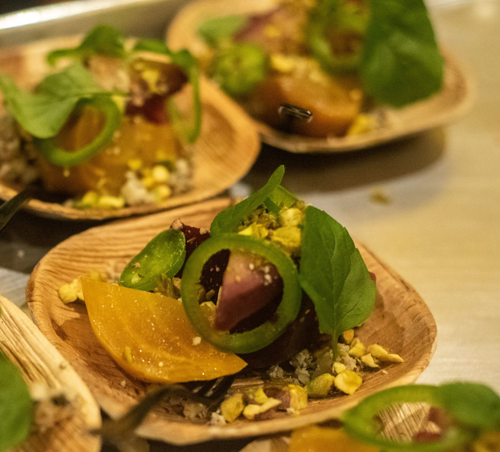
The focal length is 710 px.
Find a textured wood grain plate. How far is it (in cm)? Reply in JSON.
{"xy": [107, 379], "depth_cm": 18.9}
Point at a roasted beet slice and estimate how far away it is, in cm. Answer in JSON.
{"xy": [246, 289], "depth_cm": 18.5}
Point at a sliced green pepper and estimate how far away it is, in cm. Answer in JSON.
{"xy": [264, 328], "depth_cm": 19.1}
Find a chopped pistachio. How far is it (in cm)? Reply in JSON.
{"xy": [288, 396], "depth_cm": 18.8}
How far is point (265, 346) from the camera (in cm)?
19.7
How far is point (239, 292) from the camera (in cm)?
18.5
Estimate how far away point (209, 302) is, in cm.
19.4
